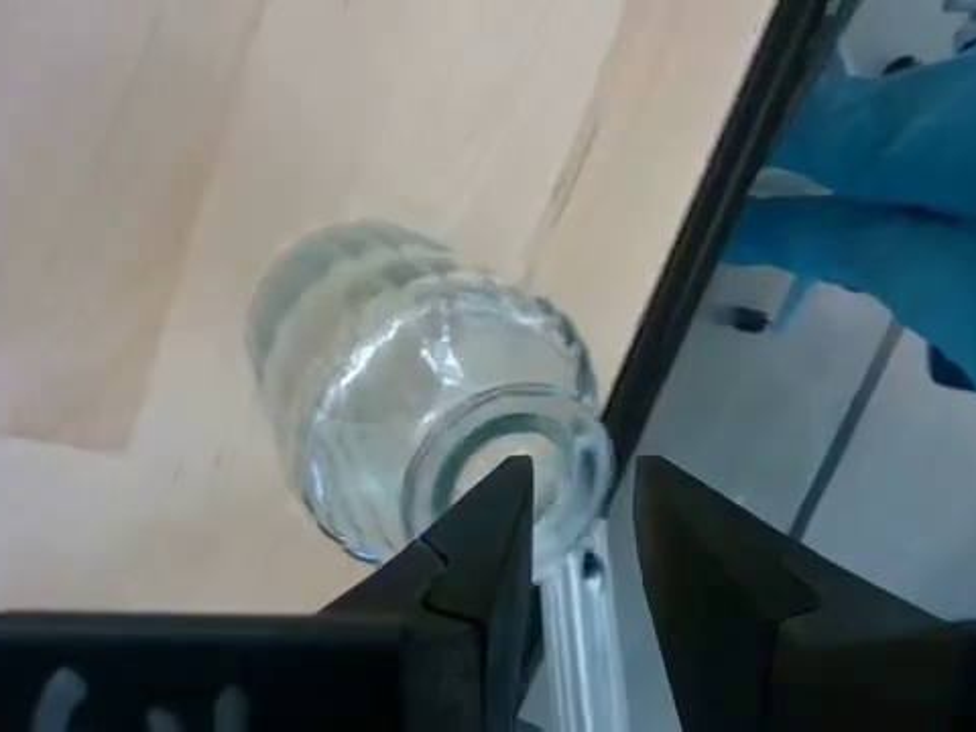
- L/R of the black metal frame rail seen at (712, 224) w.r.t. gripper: right
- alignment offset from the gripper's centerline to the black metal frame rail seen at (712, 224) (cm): right 5.3; up 2.5
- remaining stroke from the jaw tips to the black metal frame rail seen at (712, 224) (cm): 13.9
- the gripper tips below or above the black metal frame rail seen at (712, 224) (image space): below
